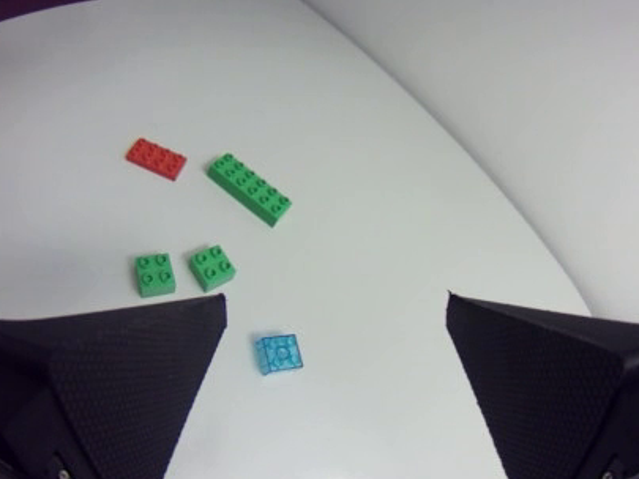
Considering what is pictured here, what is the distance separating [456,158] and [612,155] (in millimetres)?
319

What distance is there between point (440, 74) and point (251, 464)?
73.8 centimetres

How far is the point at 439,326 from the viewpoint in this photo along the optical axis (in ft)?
1.341

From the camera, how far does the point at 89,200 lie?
30.4 cm

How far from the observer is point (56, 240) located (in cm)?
26.9

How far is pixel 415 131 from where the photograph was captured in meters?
0.636

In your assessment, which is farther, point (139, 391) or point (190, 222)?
point (190, 222)

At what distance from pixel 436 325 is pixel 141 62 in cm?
54.0

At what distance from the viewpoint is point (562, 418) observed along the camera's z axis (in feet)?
0.168

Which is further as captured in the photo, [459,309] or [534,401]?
[459,309]

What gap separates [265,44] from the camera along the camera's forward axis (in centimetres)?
59.0

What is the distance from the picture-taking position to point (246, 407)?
0.276 meters

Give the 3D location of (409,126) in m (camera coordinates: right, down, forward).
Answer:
(0.168, -0.210, 0.635)

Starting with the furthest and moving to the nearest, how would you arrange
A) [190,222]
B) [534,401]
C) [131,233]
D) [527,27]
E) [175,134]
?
[527,27] → [175,134] → [190,222] → [131,233] → [534,401]

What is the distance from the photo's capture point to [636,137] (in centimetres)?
43.7

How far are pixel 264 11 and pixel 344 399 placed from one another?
751mm

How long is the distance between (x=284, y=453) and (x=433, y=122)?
0.660 metres

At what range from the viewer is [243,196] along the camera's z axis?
0.375 meters

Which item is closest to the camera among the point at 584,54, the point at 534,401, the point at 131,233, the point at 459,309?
the point at 534,401

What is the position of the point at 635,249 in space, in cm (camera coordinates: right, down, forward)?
(62.4, 3.6, 51.1)

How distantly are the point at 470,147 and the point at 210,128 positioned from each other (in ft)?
1.750

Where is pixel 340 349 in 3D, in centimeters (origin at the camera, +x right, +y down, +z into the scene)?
(1.9, 10.8, 34.2)

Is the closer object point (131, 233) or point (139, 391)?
point (139, 391)
